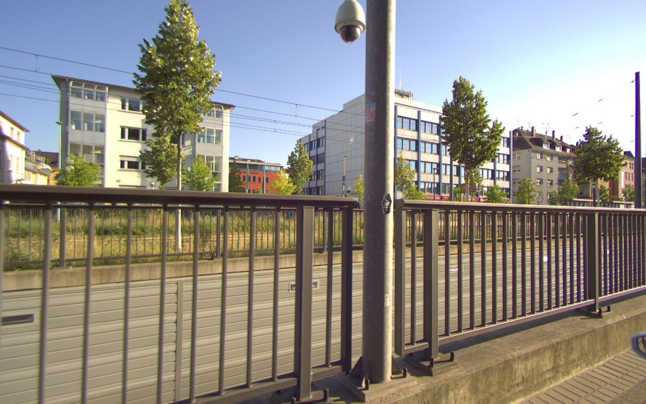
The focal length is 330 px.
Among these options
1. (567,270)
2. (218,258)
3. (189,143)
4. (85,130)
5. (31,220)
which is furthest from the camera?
(189,143)

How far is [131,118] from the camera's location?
35267mm

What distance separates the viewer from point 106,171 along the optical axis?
34180mm

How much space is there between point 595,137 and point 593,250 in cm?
1888

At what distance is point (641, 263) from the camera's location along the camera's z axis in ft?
13.2

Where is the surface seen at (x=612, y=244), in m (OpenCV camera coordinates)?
(3.17, 0.42, 3.65)

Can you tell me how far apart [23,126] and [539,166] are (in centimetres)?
9552

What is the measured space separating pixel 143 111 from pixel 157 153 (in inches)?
587

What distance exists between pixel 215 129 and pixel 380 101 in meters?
40.9

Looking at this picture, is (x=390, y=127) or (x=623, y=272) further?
(x=623, y=272)

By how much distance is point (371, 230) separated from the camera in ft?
6.05

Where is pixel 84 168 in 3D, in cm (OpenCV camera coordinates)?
(-2112, -304, 2907)

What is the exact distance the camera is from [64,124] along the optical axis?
3249cm

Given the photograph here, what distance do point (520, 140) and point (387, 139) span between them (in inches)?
3426

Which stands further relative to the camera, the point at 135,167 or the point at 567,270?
the point at 135,167

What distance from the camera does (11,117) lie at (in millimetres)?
42539

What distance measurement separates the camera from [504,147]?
6776 centimetres

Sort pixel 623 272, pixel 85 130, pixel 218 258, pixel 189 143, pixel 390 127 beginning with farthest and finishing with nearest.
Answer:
pixel 189 143 > pixel 85 130 > pixel 218 258 > pixel 623 272 > pixel 390 127

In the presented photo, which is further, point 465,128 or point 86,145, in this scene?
point 86,145

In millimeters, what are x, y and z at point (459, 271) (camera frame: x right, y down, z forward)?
(4038, 1939, 10016)

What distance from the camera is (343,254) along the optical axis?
315 inches

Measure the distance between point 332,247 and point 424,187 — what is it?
167 feet

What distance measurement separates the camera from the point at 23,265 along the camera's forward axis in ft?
17.4
